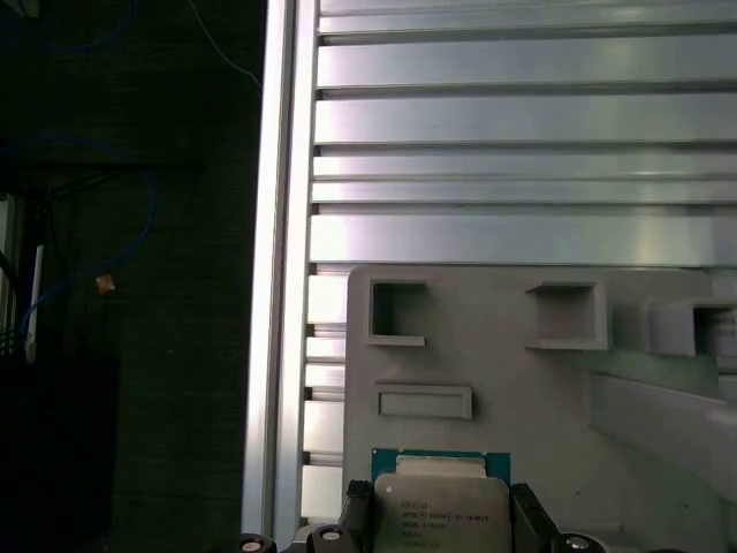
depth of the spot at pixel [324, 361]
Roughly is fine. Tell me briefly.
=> The range from the camera to the spot at pixel [324, 361] is 292mm.
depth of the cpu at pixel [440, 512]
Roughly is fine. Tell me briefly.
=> The range from the camera to the cpu at pixel [440, 512] is 128mm.
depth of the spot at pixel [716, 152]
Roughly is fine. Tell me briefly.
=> The range from the camera to the spot at pixel [716, 152] is 281mm.
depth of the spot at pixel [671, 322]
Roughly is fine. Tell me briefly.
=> The range from the camera to the spot at pixel [671, 322] is 240mm.
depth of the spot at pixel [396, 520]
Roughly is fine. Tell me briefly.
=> The range from the camera to the spot at pixel [396, 520] is 130mm.
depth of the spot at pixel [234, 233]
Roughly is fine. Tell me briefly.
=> The range from the camera to the spot at pixel [234, 233] is 1180mm.
